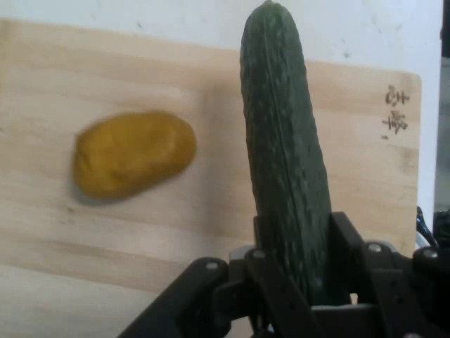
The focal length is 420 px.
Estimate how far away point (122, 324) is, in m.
0.30
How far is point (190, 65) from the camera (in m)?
0.37
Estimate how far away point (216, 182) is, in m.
0.34
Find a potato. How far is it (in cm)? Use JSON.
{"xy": [127, 153], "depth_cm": 29.4}
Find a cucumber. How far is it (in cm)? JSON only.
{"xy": [288, 172], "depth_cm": 17.7}
